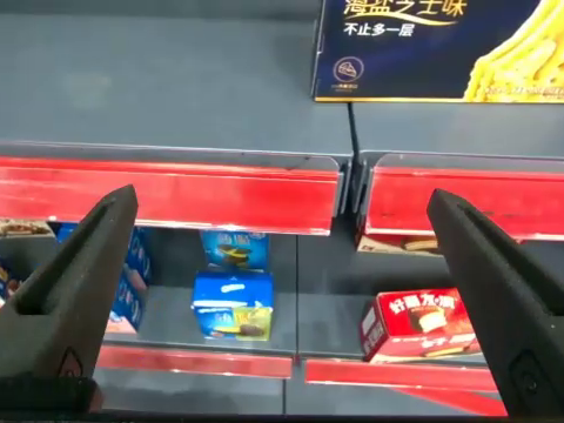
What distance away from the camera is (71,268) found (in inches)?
3.35

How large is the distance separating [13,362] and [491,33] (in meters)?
0.240

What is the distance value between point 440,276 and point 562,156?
0.440 metres

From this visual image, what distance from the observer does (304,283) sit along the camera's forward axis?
1.999ft

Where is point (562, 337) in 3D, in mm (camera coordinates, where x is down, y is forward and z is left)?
(24, 77, -54)

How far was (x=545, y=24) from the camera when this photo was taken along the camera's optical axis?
200 mm

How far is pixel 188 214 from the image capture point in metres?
0.223

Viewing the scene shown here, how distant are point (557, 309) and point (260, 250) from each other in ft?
1.578

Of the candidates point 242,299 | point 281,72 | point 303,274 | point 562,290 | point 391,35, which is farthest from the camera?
point 303,274

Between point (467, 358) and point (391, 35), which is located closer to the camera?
point (391, 35)

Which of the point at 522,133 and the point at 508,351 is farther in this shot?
the point at 522,133

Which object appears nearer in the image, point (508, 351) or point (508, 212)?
point (508, 351)

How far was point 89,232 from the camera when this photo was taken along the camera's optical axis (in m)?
0.096

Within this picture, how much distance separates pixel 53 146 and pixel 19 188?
0.035 metres

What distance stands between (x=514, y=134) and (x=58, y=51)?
0.981 feet

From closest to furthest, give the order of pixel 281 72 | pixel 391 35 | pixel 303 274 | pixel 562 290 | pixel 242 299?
pixel 562 290 < pixel 391 35 < pixel 281 72 < pixel 242 299 < pixel 303 274

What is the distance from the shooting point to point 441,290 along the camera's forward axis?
492 mm

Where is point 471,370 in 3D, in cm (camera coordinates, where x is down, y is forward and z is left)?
(22.3, 54.8, -26.4)

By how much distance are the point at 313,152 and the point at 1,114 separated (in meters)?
0.189

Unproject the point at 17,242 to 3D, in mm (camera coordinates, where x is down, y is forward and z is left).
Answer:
(53, 615, 447)

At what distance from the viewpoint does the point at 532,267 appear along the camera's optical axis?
91 mm

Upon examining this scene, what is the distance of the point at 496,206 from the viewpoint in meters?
0.219

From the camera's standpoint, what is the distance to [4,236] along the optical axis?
0.618 meters
